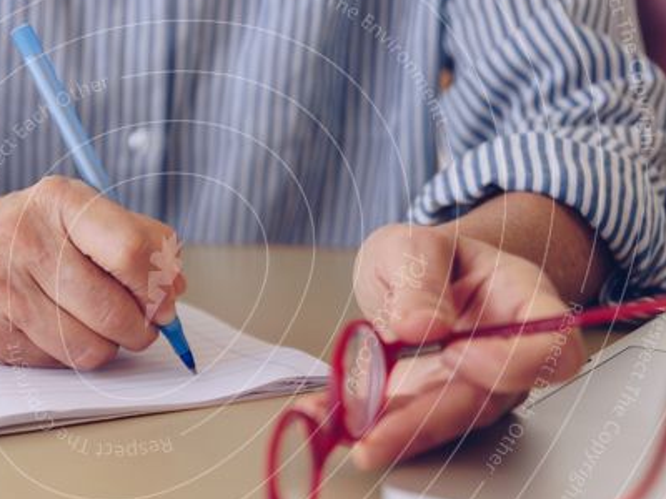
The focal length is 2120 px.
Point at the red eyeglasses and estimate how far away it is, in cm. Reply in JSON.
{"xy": [370, 406], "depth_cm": 66.3}
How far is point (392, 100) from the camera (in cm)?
105.4
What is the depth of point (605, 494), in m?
0.623
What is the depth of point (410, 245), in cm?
72.2
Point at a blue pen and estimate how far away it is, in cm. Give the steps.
Pixel: (80, 147)
Opposite edges: (20, 27), (193, 370)
Size in the image = √((193 - 20)² + (370 - 27)²) = 384 px
True size ≈ 15.1 cm
Distance from the camera = focal length · true size / size in the image = 2120 · 15.1 / 384 = 83.4 cm
